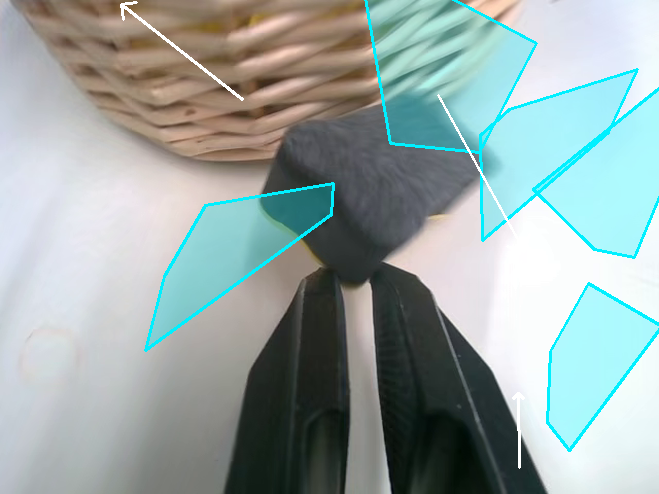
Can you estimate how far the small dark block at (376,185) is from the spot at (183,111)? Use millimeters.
70
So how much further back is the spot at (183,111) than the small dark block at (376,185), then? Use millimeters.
37
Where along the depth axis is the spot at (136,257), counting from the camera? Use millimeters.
145
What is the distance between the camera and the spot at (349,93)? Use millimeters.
112
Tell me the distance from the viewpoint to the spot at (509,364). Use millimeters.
120
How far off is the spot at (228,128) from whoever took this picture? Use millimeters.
123
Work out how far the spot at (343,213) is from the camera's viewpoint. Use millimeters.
81
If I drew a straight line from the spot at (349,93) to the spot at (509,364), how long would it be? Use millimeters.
91
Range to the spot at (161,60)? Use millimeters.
103
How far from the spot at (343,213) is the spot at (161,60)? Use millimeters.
65
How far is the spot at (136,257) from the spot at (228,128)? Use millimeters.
60
